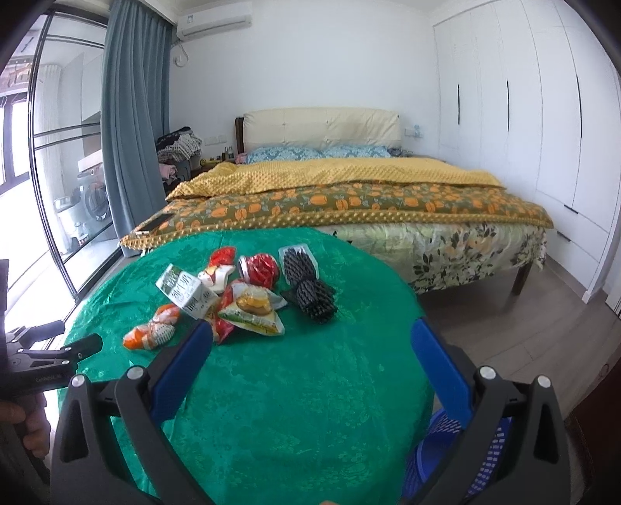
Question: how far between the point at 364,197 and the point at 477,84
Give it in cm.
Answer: about 231.4 cm

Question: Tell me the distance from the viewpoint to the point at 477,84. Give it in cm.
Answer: about 146.9 cm

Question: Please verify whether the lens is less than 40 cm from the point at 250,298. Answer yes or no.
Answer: yes

